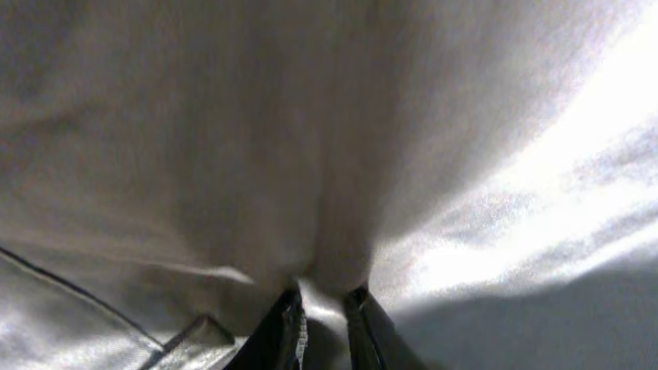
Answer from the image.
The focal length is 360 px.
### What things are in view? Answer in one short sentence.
A greyish piece of fabric and two dark gripper tips at the bottom edge are in view.

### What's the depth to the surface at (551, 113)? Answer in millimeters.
88

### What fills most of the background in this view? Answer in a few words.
Greyish draped fabric

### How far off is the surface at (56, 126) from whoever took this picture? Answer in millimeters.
72

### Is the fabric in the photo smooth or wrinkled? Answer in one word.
Wrinkled

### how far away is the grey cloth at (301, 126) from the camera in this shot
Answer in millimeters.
80

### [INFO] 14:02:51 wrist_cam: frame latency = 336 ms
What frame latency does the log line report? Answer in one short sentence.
The log line reports a frame latency of 336 ms.

